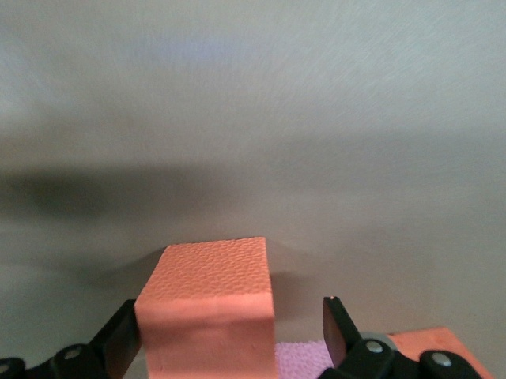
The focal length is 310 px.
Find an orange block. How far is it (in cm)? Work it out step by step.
Location: (204, 309)
Edges: (137, 315), (273, 307)
Apparent size = √((273 − 137)² + (315 − 307)²) = 136 px
Physical size ≈ 5.7 cm
Depth = focal length × physical size ÷ apparent size = 310 × 5.7 ÷ 136 = 13.0 cm
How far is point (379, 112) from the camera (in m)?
0.170
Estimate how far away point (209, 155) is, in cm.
17.3
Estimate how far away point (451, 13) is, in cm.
15.8
